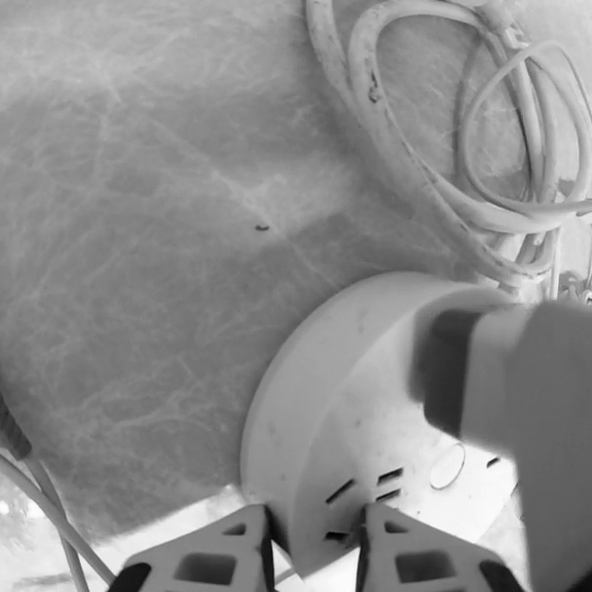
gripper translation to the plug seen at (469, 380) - 1.1 inches to the right / 1.5 inches up / 0.0 inches forward
